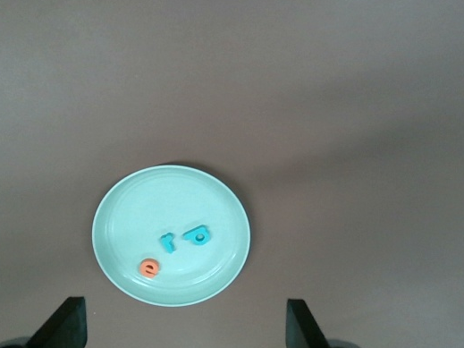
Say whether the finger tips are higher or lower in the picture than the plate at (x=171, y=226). lower
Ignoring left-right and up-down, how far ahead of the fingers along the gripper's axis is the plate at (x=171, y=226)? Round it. 11 inches
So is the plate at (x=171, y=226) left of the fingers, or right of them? left
